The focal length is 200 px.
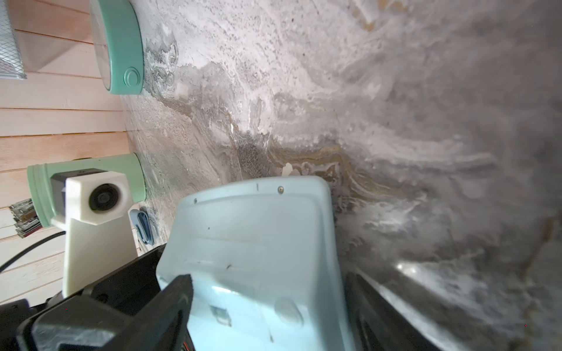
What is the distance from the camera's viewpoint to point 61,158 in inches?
17.25

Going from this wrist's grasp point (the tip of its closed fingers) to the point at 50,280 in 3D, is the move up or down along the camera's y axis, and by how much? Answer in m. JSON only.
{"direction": "down", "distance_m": 0.196}

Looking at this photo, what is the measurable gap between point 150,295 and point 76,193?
0.292 ft

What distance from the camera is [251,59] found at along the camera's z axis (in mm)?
133

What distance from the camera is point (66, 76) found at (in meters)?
0.411

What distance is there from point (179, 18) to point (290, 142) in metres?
0.170

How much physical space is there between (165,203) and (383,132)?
34.4 centimetres

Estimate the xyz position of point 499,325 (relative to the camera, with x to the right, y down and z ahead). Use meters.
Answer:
(0.083, 0.051, 0.071)

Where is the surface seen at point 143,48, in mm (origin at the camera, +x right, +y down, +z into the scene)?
(-176, -162, 273)

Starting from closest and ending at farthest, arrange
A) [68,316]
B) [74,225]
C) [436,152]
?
[436,152] → [68,316] → [74,225]

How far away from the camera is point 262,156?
0.143m

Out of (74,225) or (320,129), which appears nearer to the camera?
(320,129)

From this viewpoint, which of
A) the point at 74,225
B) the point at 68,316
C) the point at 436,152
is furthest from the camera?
the point at 74,225

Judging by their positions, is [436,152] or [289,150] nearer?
[436,152]

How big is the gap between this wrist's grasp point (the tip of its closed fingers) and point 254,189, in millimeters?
44

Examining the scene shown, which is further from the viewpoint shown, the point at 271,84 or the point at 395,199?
the point at 271,84

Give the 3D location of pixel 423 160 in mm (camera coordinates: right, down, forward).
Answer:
(61, -5, 77)

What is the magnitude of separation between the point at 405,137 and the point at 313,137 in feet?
0.145

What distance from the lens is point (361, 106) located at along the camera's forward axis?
90 mm

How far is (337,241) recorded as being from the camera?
111 millimetres

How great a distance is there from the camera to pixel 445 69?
2.68 inches

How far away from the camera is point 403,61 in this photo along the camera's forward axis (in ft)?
0.249

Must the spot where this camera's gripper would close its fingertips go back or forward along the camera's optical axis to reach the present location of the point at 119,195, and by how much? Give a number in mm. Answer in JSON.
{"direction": "forward", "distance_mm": 50}

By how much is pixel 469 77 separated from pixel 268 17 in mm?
102

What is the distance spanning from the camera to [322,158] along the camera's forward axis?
0.109 m

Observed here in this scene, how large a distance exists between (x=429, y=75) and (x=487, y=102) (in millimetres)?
19

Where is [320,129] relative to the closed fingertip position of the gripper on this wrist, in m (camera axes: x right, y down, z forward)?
(0.027, -0.073, 0.011)
